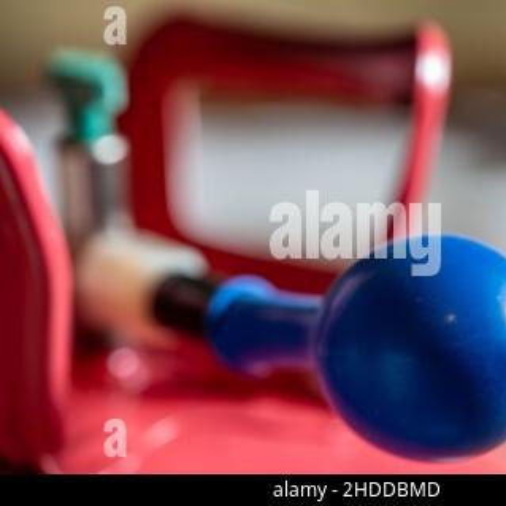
Q: Estimate, in the real 3D scene, the distance from the inflated blue balloon at column 410, row 346 to the curved red handle at column 273, row 76.
A: Roughly 20.6 cm.
Q: How far does the inflated blue balloon at column 410, row 346 lie from the point of view of this shot?
A: Roughly 36.1 cm.
Q: What depth does the camera see the curved red handle at column 273, row 76 at?
A: Roughly 54.2 cm.
Q: how far is it the spot at column 425, row 432 to the spot at column 84, row 194
A: Roughly 19.9 cm.
Q: As seen in the photo, which lies farther from the camera: the spot at column 425, row 432 or the spot at column 84, row 194?
A: The spot at column 84, row 194.
Q: Let me check the distance from the spot at column 435, row 268 to the spot at column 459, row 318.
A: Roughly 1.5 cm.
Q: What's the distance from my viewpoint to the spot at column 459, row 318?
A: Roughly 36.1 cm.
Q: Quick one: depth of the spot at column 435, row 268?
A: Roughly 36.9 cm.
